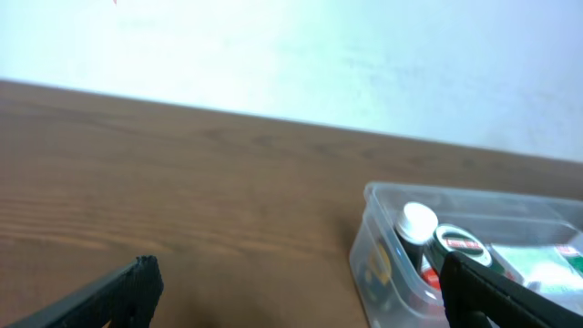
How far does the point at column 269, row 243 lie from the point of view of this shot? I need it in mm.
337 millimetres.
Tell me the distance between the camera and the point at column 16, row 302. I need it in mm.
233 millimetres.
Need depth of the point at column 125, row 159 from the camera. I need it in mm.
402 millimetres.
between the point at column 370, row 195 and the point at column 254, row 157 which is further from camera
The point at column 254, row 157.
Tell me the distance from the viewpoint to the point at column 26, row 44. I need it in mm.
481 millimetres.
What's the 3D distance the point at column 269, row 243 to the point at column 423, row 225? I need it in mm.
170 millimetres.
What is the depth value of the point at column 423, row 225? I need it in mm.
239 millimetres.
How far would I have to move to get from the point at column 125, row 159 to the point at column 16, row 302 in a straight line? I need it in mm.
206 millimetres.
